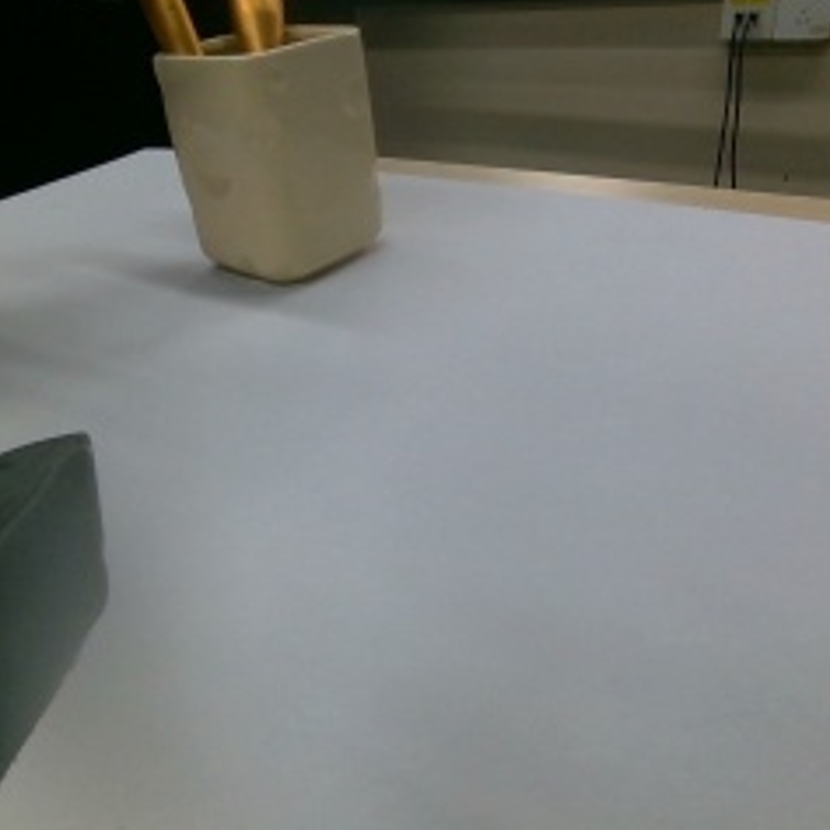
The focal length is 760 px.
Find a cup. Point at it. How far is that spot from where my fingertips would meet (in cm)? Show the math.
Where the fingertips would meet: pixel (461, 453), depth ≈ 11.2 cm
Cup: pixel (271, 148), depth ≈ 34.3 cm
Ahead = object depth − fingertip depth = 34.3 − 11.2 = 23.1 cm
Right of the fingertips ≈ -6.7 cm
Down from the fingertips ≈ -12.4 cm
Straight-line distance = √(ahead² + right² + down²) = √(23.1² + (-6.7)² + (-12.4)²) = 27.1 cm
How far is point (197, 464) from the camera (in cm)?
26.2
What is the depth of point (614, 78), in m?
1.432
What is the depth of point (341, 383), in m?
0.297
